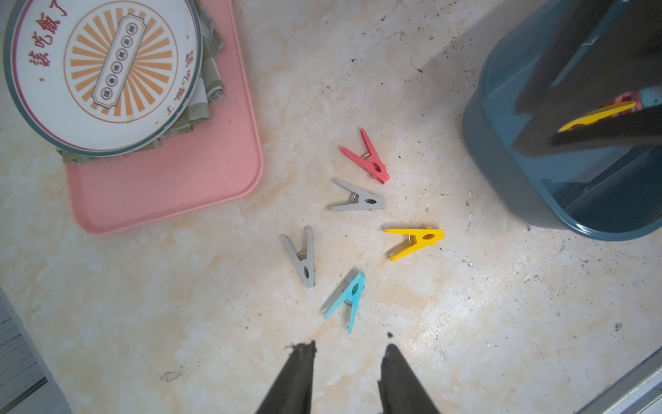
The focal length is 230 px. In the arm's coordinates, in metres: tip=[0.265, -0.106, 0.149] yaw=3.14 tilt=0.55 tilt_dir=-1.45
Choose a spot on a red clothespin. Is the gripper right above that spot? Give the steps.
Red clothespin: pixel (367, 158)
Spot straight below the gripper: (348, 285)
Offset right in the picture ≈ 0.021 m
Offset up in the picture ≈ 0.118 m
Picture right, in the arm's axes = (cos(yaw), sin(yaw)) = (cos(3.14), sin(3.14)) = (-1.000, 0.002)
Picture up, in the arm's axes = (-sin(yaw), cos(yaw)) = (-0.002, -1.000)
Move = offset right × picture right + offset up × picture up = 0.021 × (-1.000, 0.002) + 0.118 × (-0.002, -1.000) = (-0.021, -0.118) m
Goal = tip + move = (0.265, -0.106) + (-0.021, -0.118) = (0.244, -0.224) m
Distance to move = √((-0.021)² + (-0.118)²) = 0.120 m
Lined up (within 0.02 m)? 0.120 ≥ 0.02, so no
